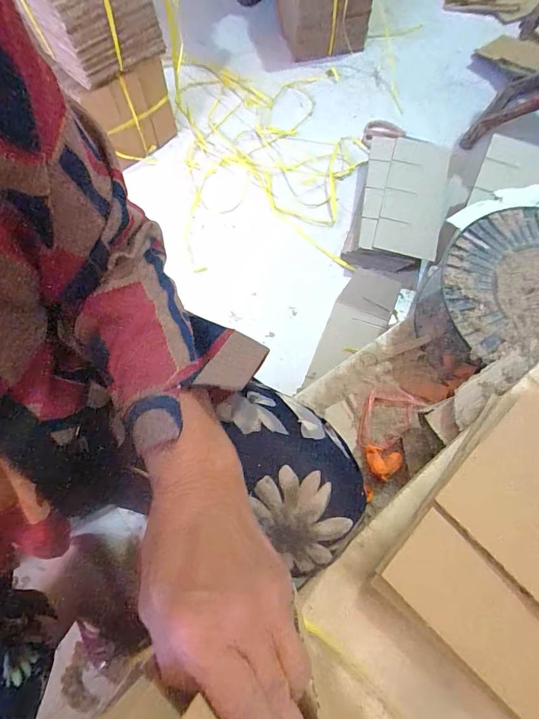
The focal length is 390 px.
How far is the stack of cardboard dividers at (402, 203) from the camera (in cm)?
91.3
